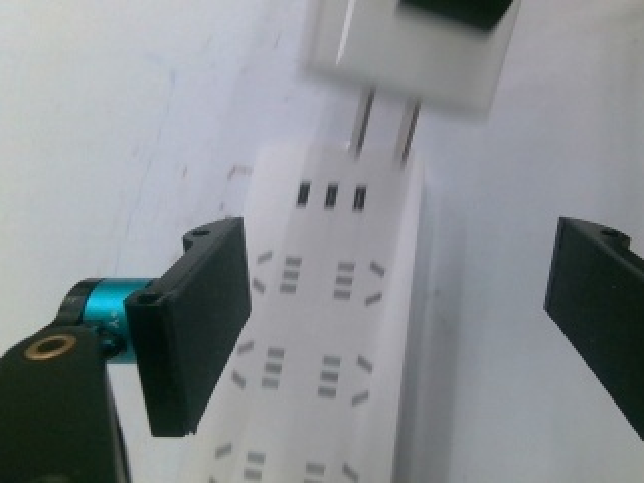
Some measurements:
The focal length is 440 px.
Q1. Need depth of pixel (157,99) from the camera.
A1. 29.4 centimetres

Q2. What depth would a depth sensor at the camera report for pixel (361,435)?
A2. 17.4 centimetres

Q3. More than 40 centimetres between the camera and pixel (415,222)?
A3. no

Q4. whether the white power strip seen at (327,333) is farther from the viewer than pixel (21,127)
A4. no

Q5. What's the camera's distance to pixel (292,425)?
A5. 18.1 centimetres

